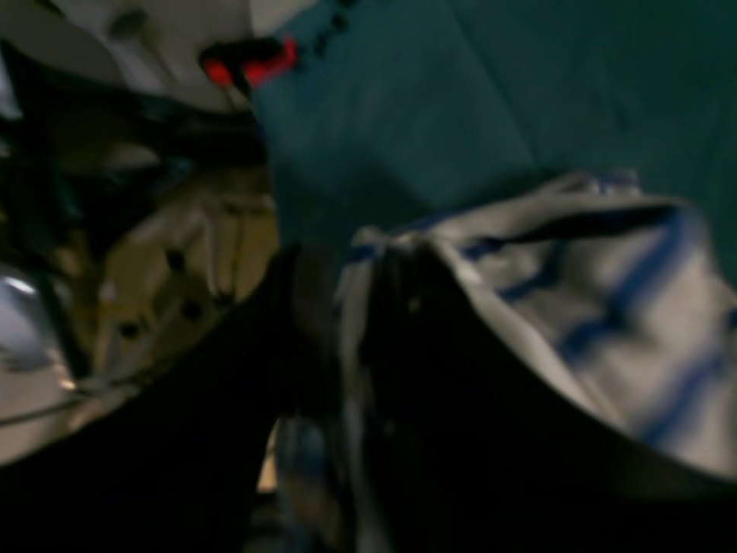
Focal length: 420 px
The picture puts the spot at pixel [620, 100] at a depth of two hundred five millimetres.
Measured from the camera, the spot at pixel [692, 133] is one hundred eighty-eight millimetres away.
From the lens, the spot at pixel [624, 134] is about two hundred one millimetres away.
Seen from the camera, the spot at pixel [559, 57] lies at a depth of two hundred twenty-three millimetres.
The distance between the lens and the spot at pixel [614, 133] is two hundred four millimetres.
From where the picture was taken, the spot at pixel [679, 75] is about one hundred ninety-four millimetres away.
